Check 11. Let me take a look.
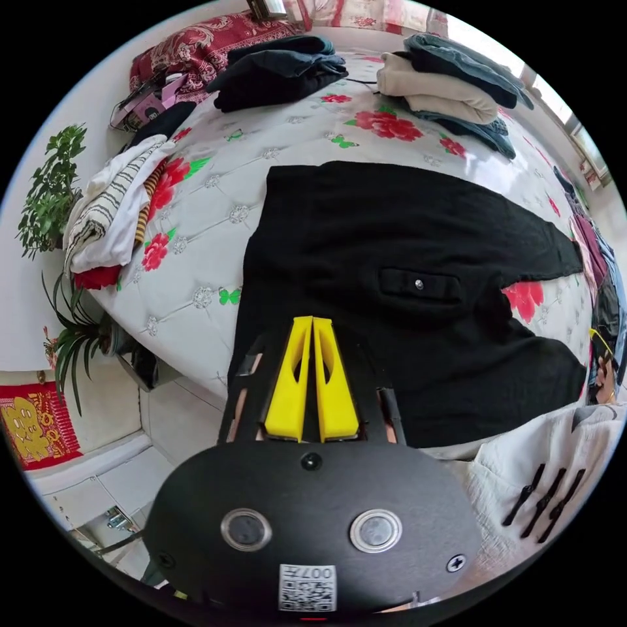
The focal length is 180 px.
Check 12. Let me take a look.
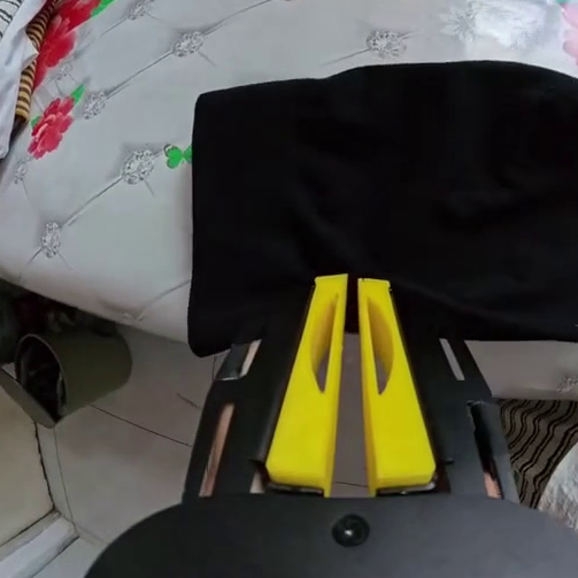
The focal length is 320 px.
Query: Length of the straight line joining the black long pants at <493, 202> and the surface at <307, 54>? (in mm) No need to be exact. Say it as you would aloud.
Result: One hundred eighty-five millimetres
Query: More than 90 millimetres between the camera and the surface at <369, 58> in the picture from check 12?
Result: Yes
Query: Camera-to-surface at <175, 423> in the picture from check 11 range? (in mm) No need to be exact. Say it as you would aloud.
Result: One thousand twenty-four millimetres
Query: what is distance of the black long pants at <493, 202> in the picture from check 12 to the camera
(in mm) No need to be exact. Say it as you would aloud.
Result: One hundred sixty-five millimetres
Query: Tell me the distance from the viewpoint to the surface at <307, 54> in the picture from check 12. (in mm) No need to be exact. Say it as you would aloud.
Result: Two hundred twenty millimetres
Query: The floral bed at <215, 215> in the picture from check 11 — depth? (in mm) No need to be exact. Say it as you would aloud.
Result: Two hundred twenty-eight millimetres
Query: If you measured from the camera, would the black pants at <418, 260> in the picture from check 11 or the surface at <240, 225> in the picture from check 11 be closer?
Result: The black pants at <418, 260> in the picture from check 11
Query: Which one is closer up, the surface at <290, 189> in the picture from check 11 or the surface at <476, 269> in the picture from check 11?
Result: The surface at <476, 269> in the picture from check 11
